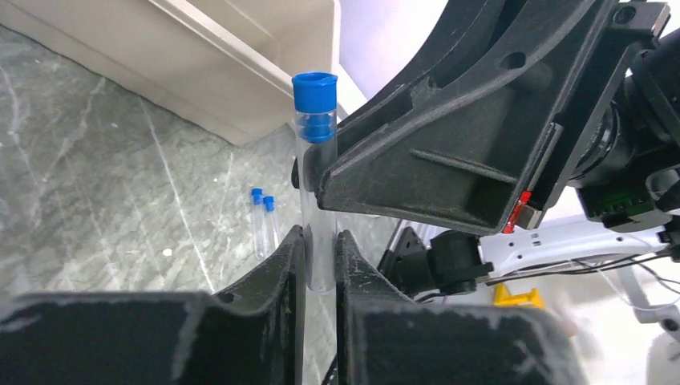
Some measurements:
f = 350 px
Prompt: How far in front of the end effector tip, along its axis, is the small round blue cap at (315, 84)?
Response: ~8 mm

